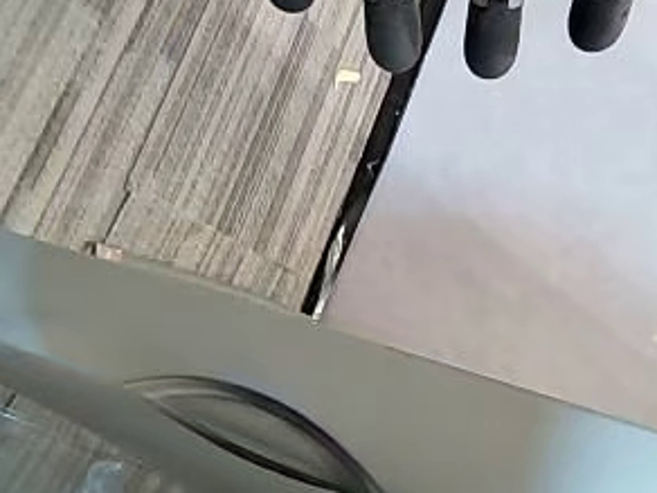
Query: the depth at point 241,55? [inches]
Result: 33.0 in
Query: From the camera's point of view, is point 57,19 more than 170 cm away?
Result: no
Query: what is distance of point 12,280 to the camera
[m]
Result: 0.574 m
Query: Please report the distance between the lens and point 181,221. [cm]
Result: 81.2 cm
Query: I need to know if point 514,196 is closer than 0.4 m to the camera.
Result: no
